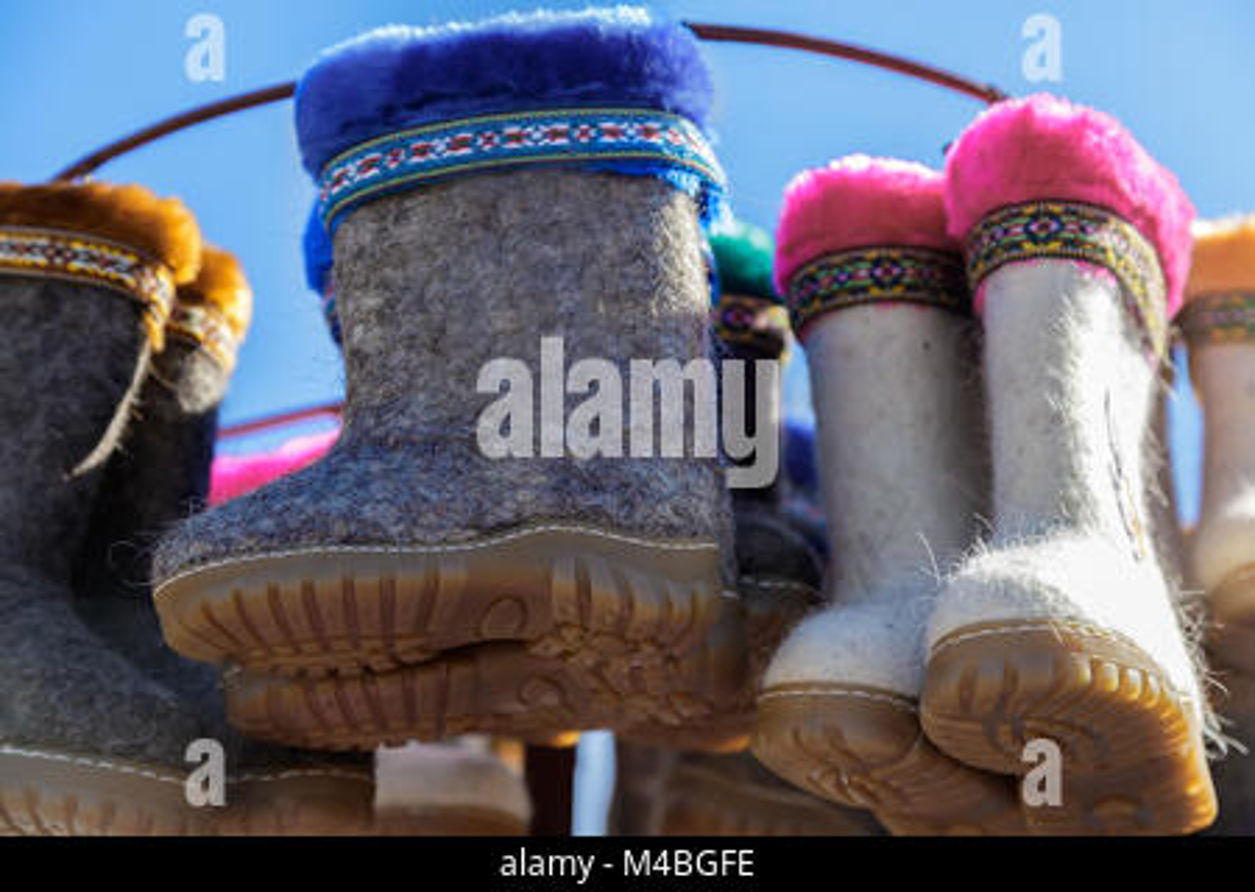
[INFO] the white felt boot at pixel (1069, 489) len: 24.7 cm.
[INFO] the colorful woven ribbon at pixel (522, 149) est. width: 1.7 cm.
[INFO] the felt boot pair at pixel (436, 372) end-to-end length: 24.8 cm.
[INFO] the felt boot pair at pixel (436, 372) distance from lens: 89.2 cm.
